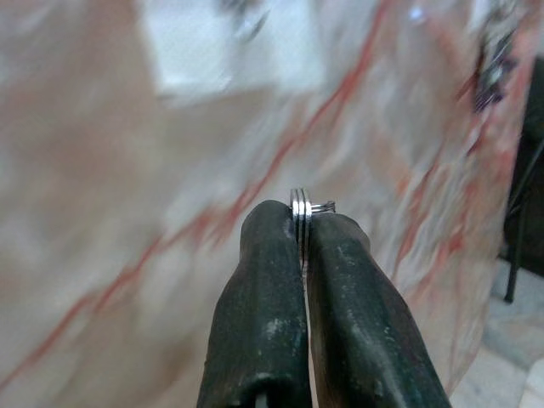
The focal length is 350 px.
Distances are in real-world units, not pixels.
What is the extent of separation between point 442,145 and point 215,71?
26.3 cm

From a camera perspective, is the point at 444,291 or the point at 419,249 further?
the point at 444,291

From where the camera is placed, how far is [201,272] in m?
0.187

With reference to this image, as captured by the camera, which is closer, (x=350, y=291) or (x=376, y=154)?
(x=350, y=291)

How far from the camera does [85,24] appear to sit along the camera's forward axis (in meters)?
0.124

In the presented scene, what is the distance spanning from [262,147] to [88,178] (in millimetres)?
89

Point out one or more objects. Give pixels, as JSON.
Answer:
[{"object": "silver key ring", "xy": [303, 204]}]

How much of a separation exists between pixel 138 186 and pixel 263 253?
0.101 metres

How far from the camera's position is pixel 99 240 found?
5.79 inches

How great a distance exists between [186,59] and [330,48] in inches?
3.72

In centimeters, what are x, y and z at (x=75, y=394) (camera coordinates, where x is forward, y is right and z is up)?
(15.8, -9.1, -9.0)

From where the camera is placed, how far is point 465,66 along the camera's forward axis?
326 millimetres

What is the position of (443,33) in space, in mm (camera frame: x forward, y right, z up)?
(285, 143, 139)

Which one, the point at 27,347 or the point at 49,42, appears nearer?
the point at 49,42

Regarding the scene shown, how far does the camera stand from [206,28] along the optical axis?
6.01 inches

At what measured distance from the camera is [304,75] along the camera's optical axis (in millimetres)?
197

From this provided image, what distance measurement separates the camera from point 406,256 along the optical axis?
34.8 cm

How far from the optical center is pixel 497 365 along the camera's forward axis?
910 millimetres
